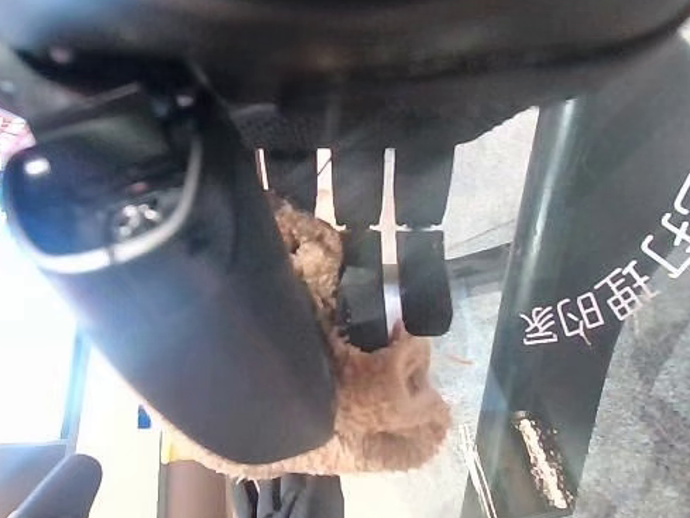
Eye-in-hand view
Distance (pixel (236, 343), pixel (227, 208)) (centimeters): 2.5
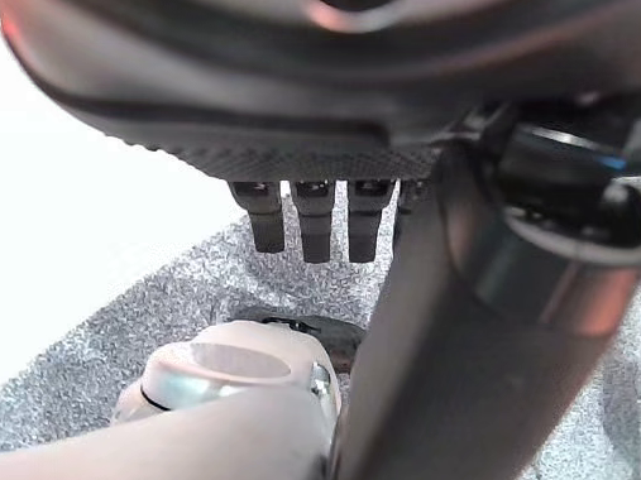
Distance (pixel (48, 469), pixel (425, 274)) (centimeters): 8.2
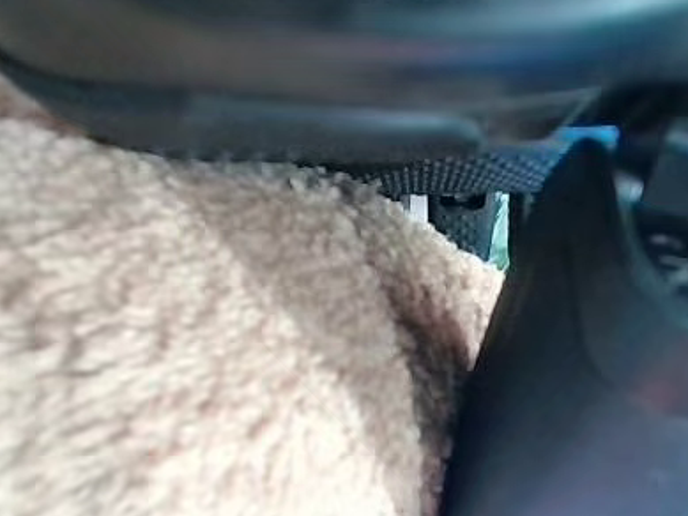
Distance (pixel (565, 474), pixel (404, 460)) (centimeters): 2.4
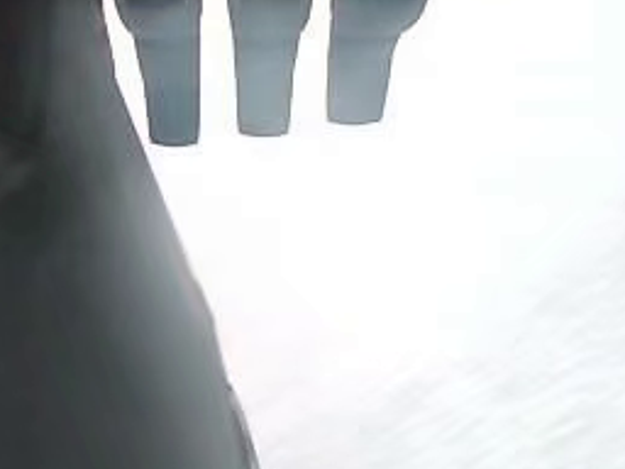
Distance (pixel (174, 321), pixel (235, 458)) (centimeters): 2.4
